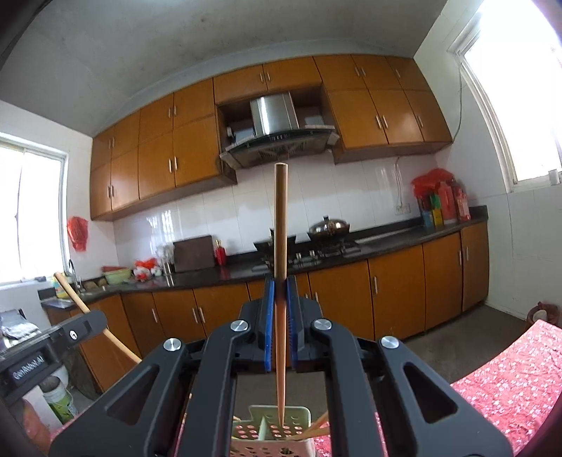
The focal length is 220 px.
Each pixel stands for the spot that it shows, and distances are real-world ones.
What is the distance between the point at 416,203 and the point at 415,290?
36.28 inches

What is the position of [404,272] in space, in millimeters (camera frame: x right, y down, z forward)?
(787, 283, 1204)

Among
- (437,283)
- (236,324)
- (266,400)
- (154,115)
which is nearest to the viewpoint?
(236,324)

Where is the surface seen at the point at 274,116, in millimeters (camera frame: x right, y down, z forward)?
(-45, -872, 1536)

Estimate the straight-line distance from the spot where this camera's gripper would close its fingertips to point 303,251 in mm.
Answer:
1435

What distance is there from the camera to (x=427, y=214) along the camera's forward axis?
155.6cm

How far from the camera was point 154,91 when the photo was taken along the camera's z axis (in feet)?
5.318

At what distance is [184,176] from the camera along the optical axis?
152.5 cm

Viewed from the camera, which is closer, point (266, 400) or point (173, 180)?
point (266, 400)

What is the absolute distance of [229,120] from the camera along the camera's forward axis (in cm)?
180.0

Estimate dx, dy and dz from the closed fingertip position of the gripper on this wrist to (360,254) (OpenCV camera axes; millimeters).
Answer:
(479, 118, 1102)

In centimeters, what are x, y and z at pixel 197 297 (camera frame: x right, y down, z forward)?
(-54.2, 45.2, 130.1)

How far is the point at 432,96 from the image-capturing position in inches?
53.83

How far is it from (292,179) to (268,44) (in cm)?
140.4

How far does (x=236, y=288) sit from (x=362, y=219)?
46.43 inches

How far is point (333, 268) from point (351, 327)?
0.417 m

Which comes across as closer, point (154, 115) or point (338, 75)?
point (338, 75)

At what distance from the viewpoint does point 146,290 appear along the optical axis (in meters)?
1.338

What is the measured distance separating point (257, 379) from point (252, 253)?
3.350 ft

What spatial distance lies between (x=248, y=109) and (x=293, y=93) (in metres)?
0.416

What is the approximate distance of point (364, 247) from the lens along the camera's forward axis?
4.536ft

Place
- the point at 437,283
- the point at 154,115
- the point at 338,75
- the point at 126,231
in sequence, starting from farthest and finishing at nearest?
1. the point at 126,231
2. the point at 154,115
3. the point at 338,75
4. the point at 437,283

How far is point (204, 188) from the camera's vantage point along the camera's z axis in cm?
175.6

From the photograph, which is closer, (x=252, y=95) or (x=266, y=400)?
(x=266, y=400)

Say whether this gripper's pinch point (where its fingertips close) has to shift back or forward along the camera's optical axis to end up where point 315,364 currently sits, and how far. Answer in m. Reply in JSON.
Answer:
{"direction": "back", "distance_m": 0.063}

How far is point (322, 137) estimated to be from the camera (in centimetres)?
145.5

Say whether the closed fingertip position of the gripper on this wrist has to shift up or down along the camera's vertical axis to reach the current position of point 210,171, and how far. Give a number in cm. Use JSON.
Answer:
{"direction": "up", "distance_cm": 45.8}
